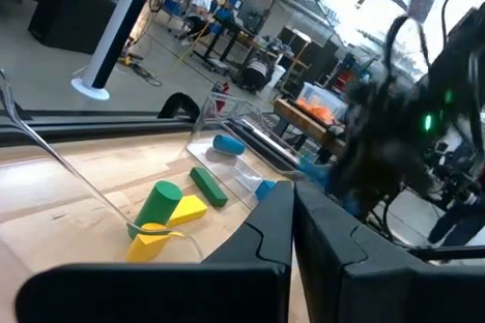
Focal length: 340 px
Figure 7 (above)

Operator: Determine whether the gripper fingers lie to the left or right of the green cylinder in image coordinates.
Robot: Right
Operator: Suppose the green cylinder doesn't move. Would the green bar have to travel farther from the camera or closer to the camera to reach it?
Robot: Closer
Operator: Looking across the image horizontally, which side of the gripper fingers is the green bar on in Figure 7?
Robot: Left
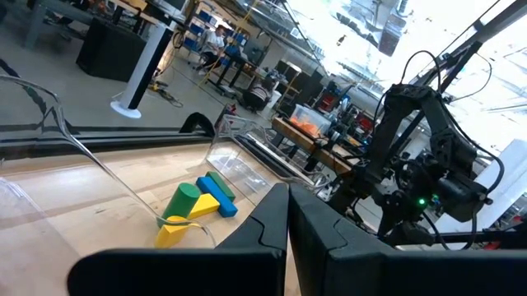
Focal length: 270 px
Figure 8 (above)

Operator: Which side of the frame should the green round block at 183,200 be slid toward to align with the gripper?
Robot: Right
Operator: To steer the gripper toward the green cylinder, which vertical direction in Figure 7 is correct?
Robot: Down
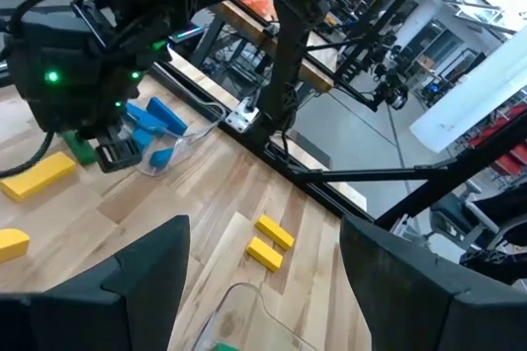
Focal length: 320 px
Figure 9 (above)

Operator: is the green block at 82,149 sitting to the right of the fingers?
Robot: No
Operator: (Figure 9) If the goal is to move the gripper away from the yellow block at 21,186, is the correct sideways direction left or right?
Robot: Right
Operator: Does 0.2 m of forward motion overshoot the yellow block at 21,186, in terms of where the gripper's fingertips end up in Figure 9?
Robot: No
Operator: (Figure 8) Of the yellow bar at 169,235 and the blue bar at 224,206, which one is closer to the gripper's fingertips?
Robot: The yellow bar
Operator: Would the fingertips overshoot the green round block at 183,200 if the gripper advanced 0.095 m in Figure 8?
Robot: No
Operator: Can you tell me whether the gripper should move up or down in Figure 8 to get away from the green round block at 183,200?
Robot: Up
